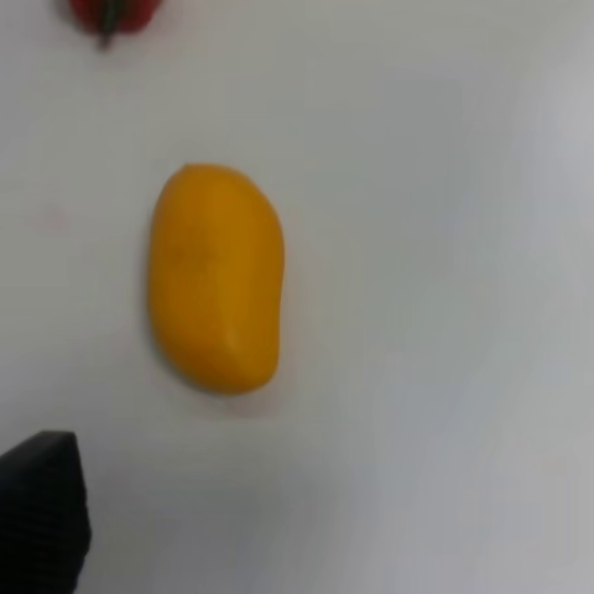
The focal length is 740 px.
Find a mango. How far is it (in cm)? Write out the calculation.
Pixel: (217, 240)
Opposite edges: (209, 390), (221, 168)
Apparent span = sqrt((221 - 209)**2 + (390 - 168)**2) = 222 px
True span ~ 11.4 cm
Depth = focal length * true span / apparent span = 740 * 11.4 / 222 = 38.0 cm
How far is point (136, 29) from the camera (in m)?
0.480
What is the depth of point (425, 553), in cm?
33.6
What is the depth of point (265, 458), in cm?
35.7
